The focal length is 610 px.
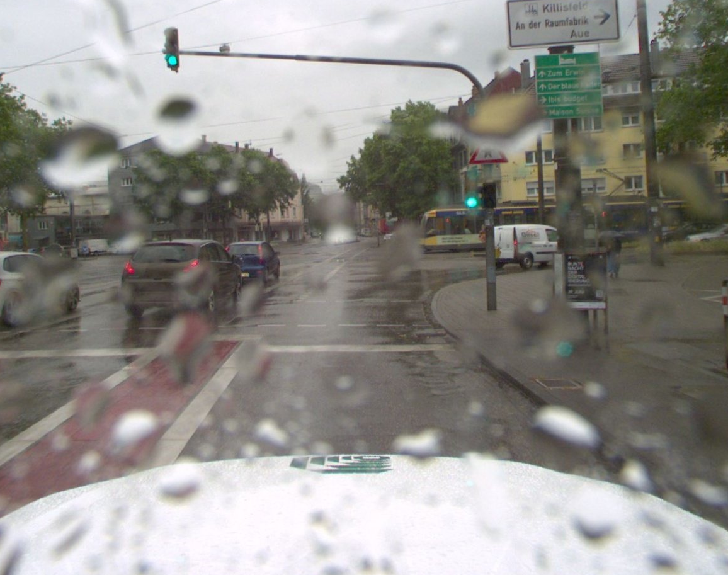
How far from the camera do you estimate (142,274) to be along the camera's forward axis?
11.6 metres

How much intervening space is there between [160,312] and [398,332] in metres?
4.65

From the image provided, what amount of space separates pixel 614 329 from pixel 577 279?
1.19 m

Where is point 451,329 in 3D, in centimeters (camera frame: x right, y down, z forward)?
(142, 65, 1031)

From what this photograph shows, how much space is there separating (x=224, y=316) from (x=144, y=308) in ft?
5.81

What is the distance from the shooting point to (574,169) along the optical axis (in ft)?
31.4

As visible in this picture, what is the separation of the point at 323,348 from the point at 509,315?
17.2ft

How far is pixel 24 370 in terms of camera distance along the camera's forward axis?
1185 cm

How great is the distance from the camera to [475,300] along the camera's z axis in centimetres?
1500

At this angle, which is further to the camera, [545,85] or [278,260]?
[278,260]

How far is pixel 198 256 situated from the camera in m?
11.8

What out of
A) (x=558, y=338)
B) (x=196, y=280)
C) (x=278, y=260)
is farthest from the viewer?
(x=278, y=260)

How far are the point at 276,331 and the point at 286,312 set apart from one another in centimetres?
236

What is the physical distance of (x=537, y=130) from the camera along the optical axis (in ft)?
32.2

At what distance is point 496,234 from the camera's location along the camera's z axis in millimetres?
25365

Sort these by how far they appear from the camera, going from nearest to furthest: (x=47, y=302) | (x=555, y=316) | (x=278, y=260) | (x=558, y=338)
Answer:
(x=558, y=338), (x=555, y=316), (x=47, y=302), (x=278, y=260)

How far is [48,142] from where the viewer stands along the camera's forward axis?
70.6m

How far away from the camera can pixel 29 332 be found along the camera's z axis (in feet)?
39.4

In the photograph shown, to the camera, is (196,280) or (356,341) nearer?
(356,341)

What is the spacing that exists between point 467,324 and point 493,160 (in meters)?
3.91

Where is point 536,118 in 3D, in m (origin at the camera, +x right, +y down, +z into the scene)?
(2.68, -2.61, 9.47)

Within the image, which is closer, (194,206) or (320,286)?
(320,286)

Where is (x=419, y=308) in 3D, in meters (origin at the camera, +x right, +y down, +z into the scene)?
(1.19, 0.41, 13.55)
